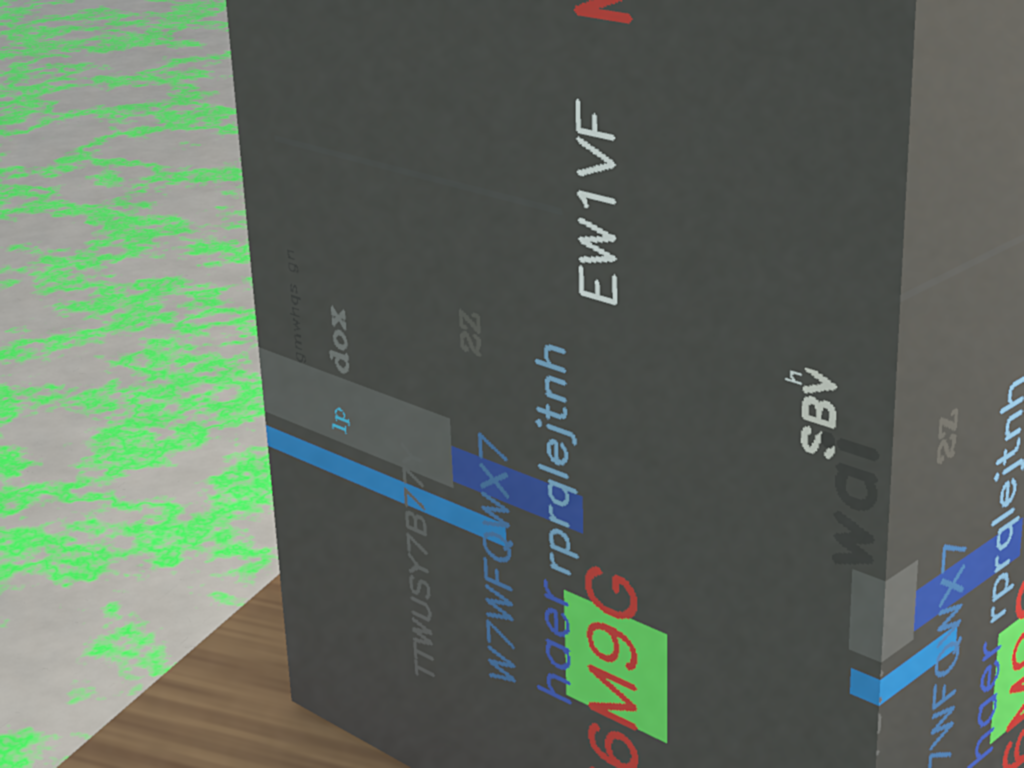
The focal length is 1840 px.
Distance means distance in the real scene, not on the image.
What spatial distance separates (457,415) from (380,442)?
0.028 meters

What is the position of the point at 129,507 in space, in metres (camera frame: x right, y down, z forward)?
(-0.401, 0.129, 1.930)

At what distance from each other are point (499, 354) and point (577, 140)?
0.052 m

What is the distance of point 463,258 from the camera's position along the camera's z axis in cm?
36.0

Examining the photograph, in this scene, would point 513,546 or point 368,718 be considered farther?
point 368,718

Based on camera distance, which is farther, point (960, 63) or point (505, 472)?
point (505, 472)

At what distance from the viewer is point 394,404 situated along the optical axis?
39.0cm

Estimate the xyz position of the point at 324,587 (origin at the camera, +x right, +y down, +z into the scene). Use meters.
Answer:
(-0.044, 0.047, 0.430)

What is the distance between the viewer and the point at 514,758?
0.399 m

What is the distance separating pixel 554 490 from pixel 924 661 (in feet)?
0.258

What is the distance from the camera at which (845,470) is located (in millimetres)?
309

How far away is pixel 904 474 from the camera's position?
30.6 cm

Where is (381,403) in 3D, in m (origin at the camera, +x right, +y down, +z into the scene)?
(-0.028, 0.004, 0.393)

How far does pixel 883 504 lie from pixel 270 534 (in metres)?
1.593

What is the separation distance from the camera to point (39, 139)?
3295 mm

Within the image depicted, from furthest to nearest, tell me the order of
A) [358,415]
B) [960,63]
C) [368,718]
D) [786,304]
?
[368,718], [358,415], [786,304], [960,63]

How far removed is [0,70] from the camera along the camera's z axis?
12.482 ft

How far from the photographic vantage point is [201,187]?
2988mm

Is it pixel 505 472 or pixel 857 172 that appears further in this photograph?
pixel 505 472

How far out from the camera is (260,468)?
2007mm

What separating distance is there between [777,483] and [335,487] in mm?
127

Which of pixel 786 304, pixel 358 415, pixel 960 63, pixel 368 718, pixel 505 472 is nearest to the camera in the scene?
pixel 960 63

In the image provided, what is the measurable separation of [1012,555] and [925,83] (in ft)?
0.346
